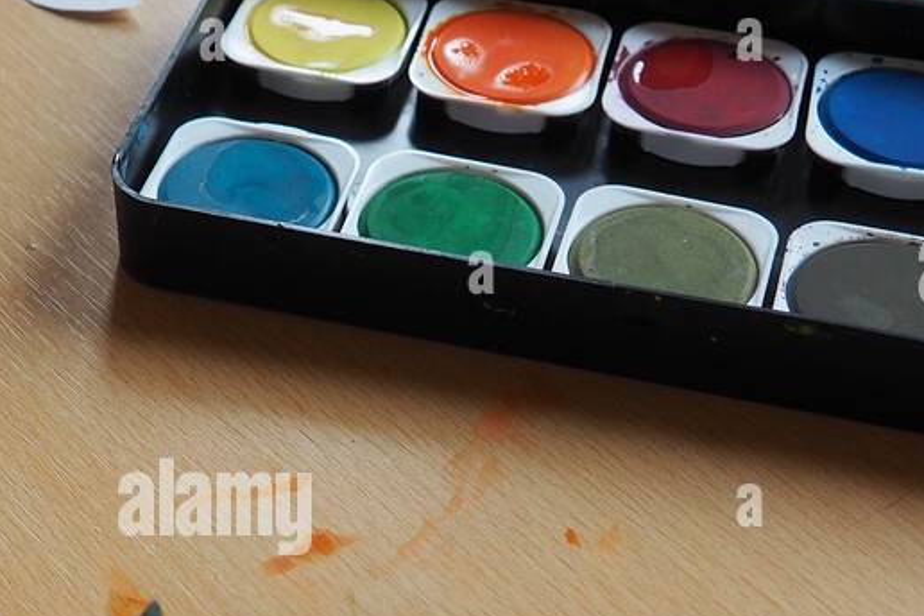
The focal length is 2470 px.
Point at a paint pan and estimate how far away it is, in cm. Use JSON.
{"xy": [455, 206], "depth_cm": 35.0}
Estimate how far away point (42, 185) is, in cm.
37.0
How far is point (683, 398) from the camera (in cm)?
33.5
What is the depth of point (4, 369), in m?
0.342
